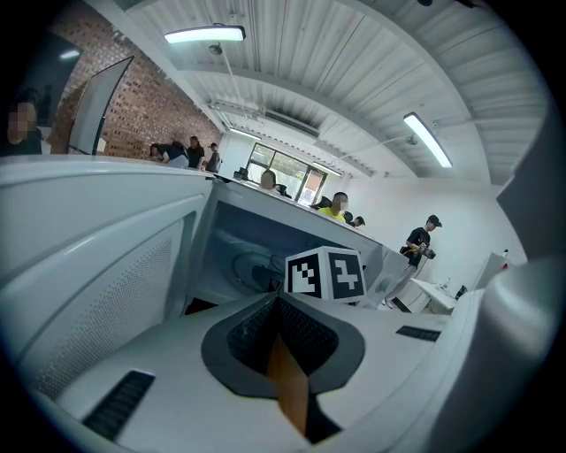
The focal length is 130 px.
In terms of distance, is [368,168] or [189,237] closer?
[189,237]

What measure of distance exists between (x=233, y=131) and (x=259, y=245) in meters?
5.49

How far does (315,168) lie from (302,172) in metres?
0.50

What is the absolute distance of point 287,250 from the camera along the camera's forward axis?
0.51m

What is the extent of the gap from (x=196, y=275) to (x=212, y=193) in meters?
0.15

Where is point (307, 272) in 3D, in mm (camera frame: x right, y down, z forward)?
(32, 60, 154)

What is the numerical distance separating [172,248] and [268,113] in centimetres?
374.8

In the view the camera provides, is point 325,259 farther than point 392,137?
No

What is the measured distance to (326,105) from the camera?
6.121 ft

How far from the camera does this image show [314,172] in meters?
4.81

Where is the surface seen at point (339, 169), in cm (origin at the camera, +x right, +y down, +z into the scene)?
(227.8, -212.6, 478.0)

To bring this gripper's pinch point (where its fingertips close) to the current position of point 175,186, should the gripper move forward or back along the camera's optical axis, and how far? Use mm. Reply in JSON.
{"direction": "back", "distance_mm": 29}

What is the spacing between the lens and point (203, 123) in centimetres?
319.8

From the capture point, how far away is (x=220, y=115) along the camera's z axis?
3.40 metres

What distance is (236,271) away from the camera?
32.6 cm

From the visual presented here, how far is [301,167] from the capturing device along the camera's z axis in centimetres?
480.3

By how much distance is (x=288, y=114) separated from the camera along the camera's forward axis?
9.597 ft

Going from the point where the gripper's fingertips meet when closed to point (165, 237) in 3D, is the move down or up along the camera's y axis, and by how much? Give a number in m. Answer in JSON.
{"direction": "up", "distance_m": 0.041}

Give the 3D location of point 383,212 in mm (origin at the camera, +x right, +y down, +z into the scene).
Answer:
(2851, -301, 3182)

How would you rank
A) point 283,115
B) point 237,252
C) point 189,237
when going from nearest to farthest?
1. point 189,237
2. point 237,252
3. point 283,115

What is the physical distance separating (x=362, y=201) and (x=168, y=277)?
16.484 ft

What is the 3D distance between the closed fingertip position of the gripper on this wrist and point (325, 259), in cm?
5.6

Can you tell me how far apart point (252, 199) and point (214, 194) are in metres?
0.06

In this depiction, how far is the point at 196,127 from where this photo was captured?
3.01 metres

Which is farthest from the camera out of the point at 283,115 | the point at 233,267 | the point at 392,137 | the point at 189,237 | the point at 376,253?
the point at 283,115

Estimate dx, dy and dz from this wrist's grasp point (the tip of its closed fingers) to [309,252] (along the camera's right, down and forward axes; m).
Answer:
(0.027, -0.017, 0.054)

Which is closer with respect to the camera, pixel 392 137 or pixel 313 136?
pixel 392 137
